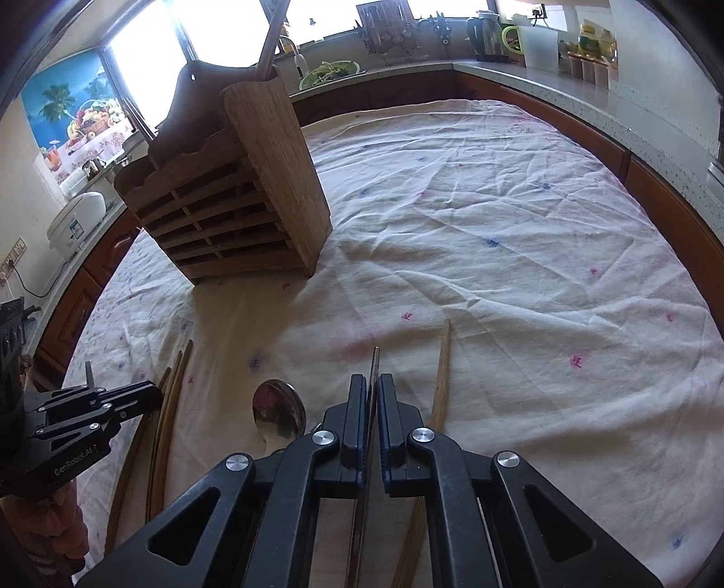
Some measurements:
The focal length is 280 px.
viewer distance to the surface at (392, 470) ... 6.7 centimeters.
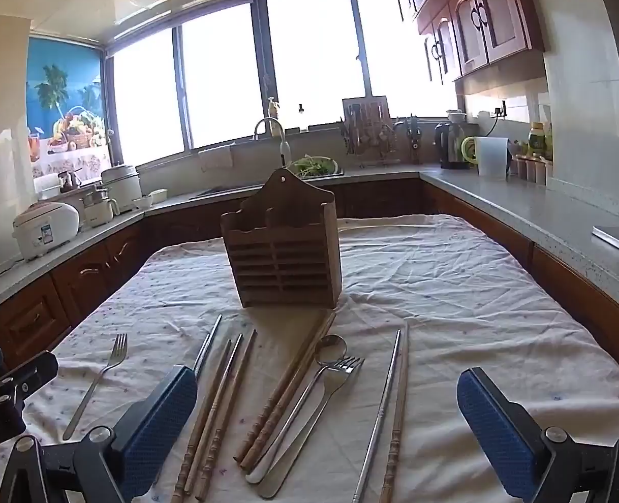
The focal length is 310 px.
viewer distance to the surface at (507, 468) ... 5.7 centimeters.
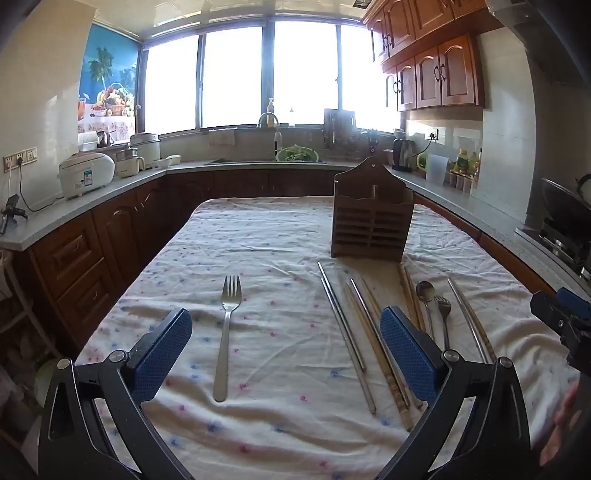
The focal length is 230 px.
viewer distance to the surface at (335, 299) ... 30.8 centimeters.
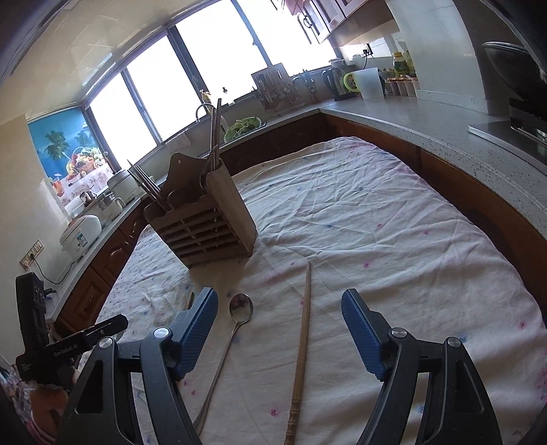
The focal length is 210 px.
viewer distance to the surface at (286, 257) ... 28.4 centimeters.
